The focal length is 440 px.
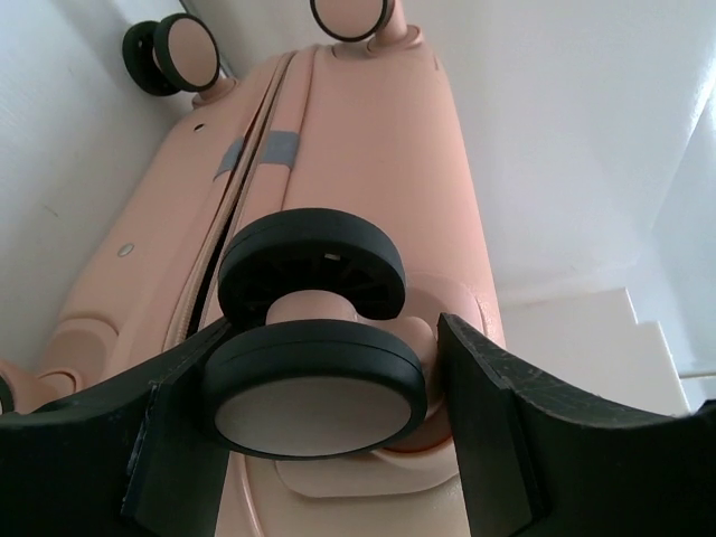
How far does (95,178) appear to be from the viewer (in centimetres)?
28.7

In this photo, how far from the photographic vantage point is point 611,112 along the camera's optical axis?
1.791 ft

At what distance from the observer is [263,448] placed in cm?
10.6

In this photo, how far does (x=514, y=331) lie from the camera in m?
0.926

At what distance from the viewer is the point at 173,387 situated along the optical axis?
0.088 meters

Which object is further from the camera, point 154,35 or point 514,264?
point 514,264

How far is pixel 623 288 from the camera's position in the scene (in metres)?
0.890

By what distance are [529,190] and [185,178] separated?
527 mm

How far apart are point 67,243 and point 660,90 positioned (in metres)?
0.630

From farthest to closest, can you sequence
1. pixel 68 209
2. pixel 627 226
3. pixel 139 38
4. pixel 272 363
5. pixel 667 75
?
pixel 627 226
pixel 667 75
pixel 139 38
pixel 68 209
pixel 272 363

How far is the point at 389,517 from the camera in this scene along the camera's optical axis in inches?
5.10

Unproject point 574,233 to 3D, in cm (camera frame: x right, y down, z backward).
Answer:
(36.4, -7.1, -74.4)

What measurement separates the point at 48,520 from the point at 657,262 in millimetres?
972

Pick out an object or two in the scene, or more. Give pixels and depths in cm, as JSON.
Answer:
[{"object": "black caster wheel", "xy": [319, 392], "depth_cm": 9.0}]

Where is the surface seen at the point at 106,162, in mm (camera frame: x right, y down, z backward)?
(-174, -77, -297)

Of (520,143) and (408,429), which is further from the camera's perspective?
(520,143)

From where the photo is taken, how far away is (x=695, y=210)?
704 mm

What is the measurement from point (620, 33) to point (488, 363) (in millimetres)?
519
